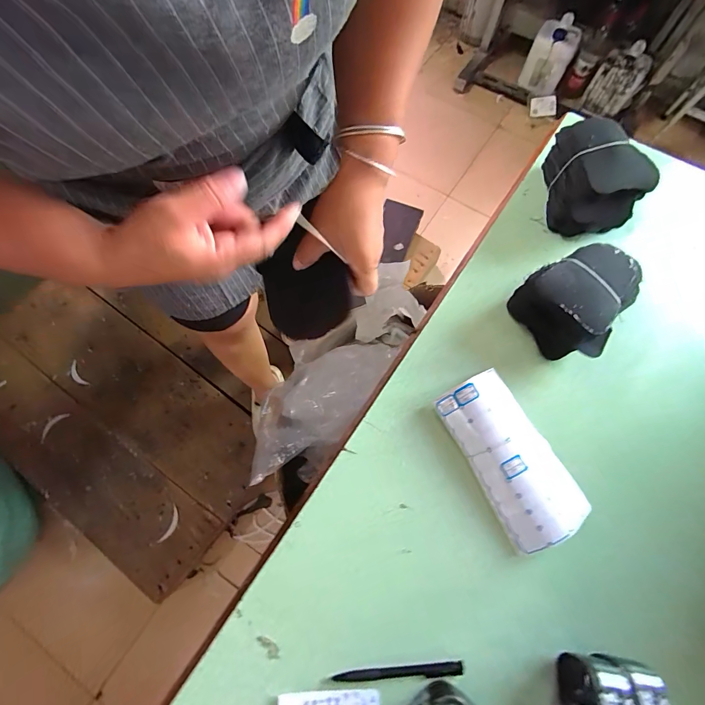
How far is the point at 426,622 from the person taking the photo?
390 mm

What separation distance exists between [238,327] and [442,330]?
1.289 ft

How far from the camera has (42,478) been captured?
39.68 inches

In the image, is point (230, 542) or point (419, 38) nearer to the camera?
point (419, 38)

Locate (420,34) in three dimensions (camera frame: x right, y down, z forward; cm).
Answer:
(5.2, -24.5, 27.6)

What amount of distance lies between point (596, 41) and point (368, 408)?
6.116ft

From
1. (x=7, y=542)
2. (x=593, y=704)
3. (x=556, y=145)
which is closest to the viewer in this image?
(x=593, y=704)

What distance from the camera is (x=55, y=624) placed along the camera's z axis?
3.370ft

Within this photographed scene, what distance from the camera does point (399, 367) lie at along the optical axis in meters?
0.487

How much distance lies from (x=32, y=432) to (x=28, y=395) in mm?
118

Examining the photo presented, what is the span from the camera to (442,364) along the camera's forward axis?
49.1 centimetres

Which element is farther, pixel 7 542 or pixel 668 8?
pixel 668 8

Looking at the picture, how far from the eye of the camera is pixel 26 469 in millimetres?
1014

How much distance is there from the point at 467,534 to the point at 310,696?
23.2 centimetres

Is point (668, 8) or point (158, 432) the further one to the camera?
point (668, 8)

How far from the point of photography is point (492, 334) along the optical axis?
0.512m

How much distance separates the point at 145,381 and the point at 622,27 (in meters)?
2.147

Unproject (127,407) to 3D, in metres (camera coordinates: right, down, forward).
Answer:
(-0.678, 0.166, 1.079)

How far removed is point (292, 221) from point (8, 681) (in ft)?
4.727

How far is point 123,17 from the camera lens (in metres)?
0.136

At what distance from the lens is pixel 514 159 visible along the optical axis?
1546 millimetres

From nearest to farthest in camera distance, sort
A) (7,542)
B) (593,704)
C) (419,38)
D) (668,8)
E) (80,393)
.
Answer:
(419,38), (593,704), (7,542), (80,393), (668,8)

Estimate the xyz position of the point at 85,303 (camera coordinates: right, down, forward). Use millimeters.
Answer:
(-903, -165, 1213)
